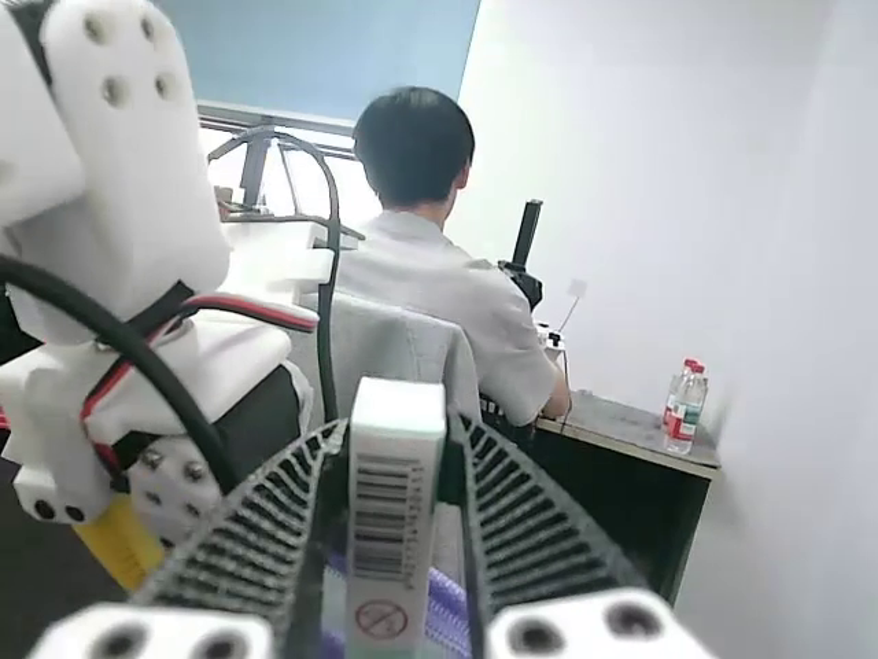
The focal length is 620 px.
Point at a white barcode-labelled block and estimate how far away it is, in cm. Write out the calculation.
Position in the image: (391, 522)
Opposite edges: (349, 517), (433, 519)
Apparent size = sqrt((433 - 349)^2 + (519 - 517)^2) = 84 px
True size ≈ 1.8 cm
Depth = focal length * true size / apparent size = 620 * 1.8 / 84 = 13.3 cm
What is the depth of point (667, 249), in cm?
182.0
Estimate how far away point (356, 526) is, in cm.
13.1
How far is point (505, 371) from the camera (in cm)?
99.3
